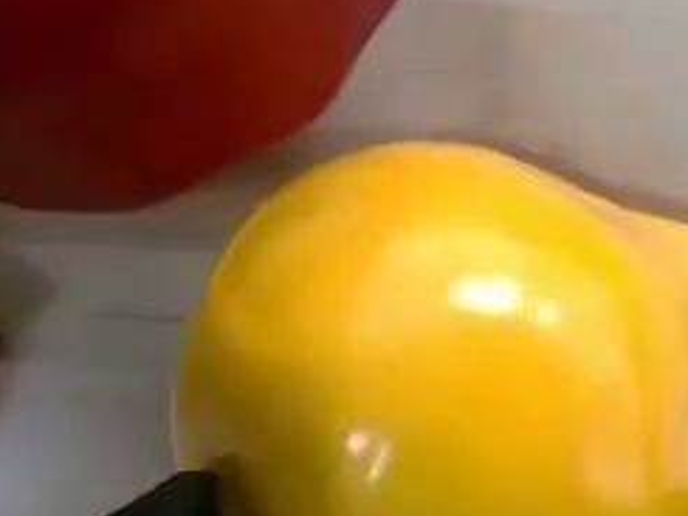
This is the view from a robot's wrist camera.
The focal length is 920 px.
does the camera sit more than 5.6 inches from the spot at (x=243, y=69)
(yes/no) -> No
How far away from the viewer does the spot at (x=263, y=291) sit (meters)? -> 0.103 meters
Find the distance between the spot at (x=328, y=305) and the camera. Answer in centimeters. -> 9.8 centimeters
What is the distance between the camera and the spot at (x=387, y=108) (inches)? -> 6.0 inches
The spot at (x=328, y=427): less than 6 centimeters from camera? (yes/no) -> No
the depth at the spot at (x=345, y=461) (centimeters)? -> 9.4 centimeters
